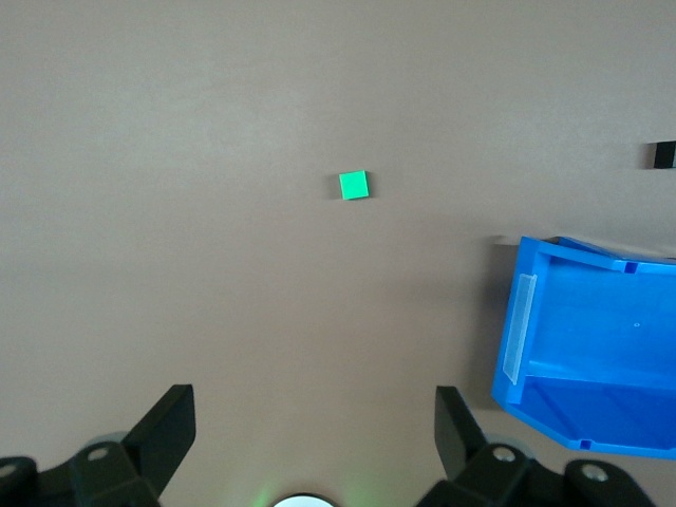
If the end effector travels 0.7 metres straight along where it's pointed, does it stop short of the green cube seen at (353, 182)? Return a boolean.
False
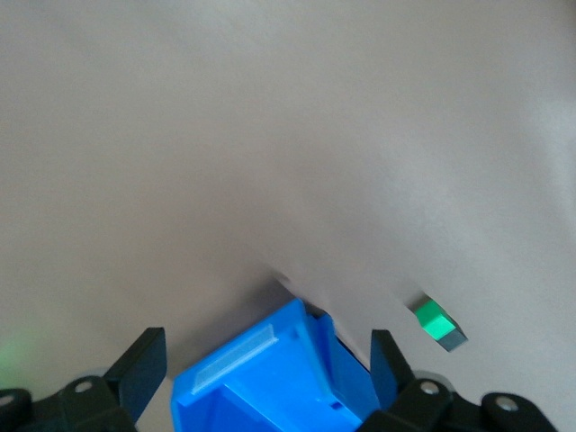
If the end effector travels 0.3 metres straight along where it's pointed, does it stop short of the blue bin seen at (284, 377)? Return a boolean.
True
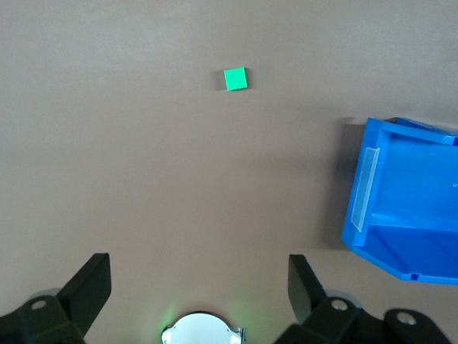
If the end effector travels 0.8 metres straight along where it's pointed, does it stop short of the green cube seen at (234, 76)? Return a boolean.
False
